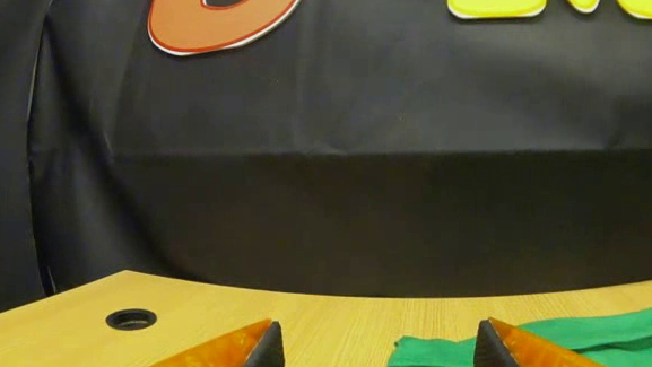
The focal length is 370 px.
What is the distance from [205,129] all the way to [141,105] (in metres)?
0.119

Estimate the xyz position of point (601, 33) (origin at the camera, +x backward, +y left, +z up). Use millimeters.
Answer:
(-258, -275, 173)

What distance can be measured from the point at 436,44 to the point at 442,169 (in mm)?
139

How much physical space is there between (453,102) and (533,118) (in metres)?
0.078

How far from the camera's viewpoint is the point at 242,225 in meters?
0.390

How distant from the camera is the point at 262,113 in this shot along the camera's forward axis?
0.366 m

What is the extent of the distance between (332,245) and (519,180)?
19.6cm

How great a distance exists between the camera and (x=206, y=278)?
41.6 cm

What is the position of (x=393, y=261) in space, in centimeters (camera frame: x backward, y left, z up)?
(-34.4, -6.5, -8.8)

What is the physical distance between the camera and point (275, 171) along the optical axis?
0.368 metres

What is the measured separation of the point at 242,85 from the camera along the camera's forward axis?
373 millimetres

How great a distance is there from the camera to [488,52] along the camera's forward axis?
29.8cm

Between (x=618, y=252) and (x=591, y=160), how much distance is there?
11.5 centimetres

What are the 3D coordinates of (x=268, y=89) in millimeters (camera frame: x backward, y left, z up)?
(-364, 62, 110)

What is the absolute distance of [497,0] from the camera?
0.291 meters

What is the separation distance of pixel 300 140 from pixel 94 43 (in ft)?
1.352

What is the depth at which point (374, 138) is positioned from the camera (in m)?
0.331

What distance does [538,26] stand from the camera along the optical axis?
0.280 metres
